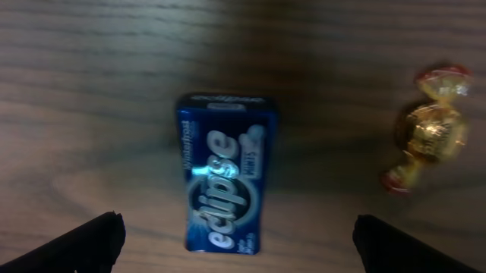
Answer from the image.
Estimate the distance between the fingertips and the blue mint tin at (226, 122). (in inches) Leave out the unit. 1.5
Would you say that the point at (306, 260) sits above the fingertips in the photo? no
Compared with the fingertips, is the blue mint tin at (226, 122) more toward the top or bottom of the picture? top
